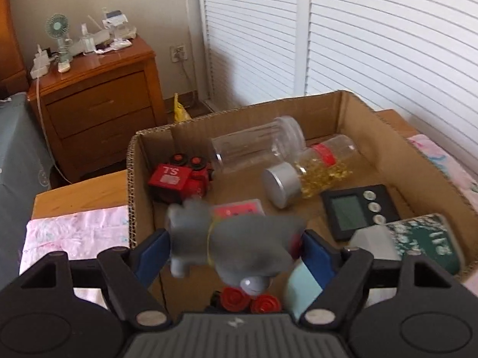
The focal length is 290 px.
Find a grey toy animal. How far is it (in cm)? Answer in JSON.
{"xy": [248, 248], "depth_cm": 12.1}
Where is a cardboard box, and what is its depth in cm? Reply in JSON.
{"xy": [419, 188], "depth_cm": 22.7}
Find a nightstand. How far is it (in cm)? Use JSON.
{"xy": [95, 107], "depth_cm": 90.4}
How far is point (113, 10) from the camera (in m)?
1.05
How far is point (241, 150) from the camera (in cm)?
27.2
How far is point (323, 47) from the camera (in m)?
0.62
